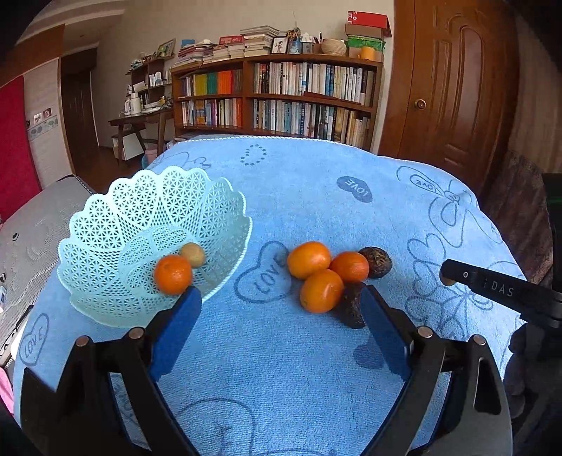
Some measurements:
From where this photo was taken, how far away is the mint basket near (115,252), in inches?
~8.1in.
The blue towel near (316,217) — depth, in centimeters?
~28.9cm.
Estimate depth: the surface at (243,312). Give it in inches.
~7.2in.
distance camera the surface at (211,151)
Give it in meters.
~0.422m.
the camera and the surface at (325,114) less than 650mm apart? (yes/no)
No.
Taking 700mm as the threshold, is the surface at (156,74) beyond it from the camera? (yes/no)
Yes.
